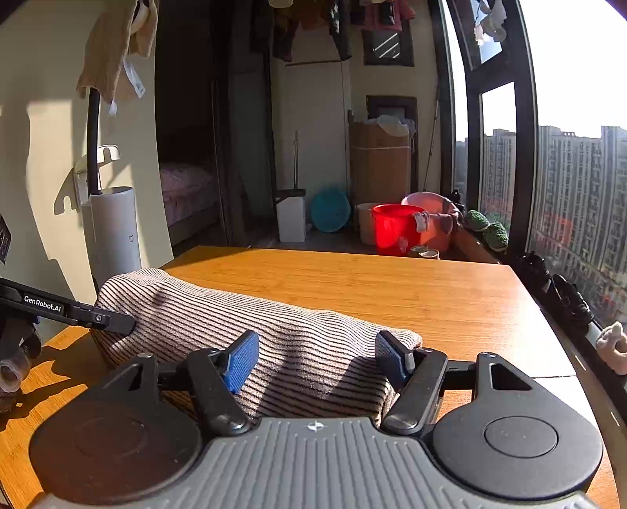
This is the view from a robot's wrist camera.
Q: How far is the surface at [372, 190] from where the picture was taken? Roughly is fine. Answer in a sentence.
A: The range from the camera to the surface at [372, 190] is 224 centimetres.
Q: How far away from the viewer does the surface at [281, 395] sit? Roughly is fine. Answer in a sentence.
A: The camera's distance to the surface at [281, 395] comes out to 13 centimetres.
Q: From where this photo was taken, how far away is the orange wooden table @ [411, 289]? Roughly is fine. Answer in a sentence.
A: The orange wooden table @ [411, 289] has a depth from the camera of 37 centimetres.
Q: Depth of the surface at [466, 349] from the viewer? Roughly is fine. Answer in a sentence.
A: Looking through the camera, the surface at [466, 349] is about 25 centimetres away.
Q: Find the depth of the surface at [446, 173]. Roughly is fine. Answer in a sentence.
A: The surface at [446, 173] appears at a camera distance of 229 centimetres.
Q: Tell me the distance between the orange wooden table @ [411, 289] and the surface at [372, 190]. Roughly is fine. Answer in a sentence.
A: The estimated distance from the surface at [372, 190] to the orange wooden table @ [411, 289] is 200 centimetres.
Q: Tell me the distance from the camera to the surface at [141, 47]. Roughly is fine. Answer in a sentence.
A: The surface at [141, 47] sits 39 centimetres from the camera.
